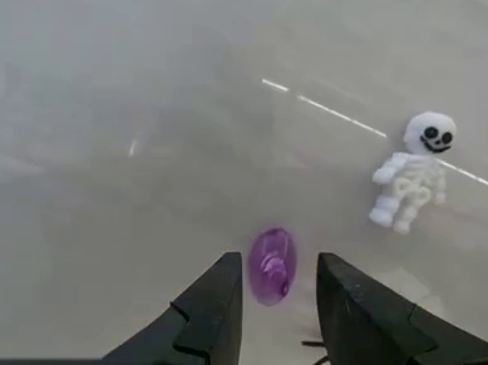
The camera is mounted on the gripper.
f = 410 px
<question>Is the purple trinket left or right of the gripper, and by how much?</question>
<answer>0.4 cm to the left</answer>
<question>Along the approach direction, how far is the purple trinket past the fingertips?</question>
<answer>1.5 cm</answer>
